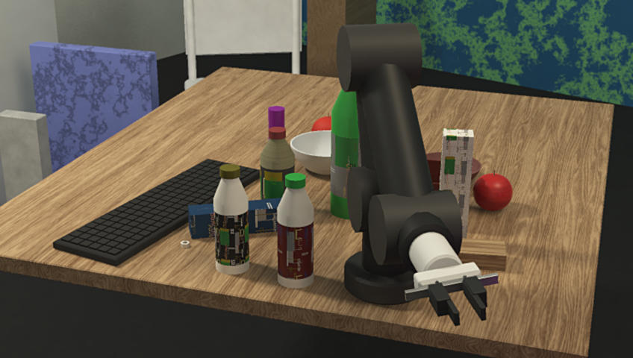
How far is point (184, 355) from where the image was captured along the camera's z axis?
256.9cm

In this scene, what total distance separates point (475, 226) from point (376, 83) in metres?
0.41

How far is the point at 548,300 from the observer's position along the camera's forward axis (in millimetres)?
1374

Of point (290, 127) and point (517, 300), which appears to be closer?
point (517, 300)

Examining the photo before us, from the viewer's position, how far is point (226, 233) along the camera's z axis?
141.5cm

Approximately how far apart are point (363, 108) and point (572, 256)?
44.8cm

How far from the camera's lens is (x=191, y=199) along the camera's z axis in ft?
5.46

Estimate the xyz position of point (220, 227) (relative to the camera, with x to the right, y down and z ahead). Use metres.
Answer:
(-0.144, 0.072, 1.415)

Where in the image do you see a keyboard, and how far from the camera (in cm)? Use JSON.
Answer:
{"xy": [148, 215], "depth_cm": 159.9}

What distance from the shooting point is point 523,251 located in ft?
4.99

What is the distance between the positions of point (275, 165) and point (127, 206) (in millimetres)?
271

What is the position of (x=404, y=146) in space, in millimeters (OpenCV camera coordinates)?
(119, -44, 1273)

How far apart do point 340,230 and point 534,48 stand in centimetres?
357.3

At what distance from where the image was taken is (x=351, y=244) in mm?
1542

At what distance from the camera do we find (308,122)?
211.7 centimetres

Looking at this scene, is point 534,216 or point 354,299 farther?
point 534,216

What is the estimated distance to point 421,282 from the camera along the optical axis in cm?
111.0

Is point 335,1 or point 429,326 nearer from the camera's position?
point 429,326
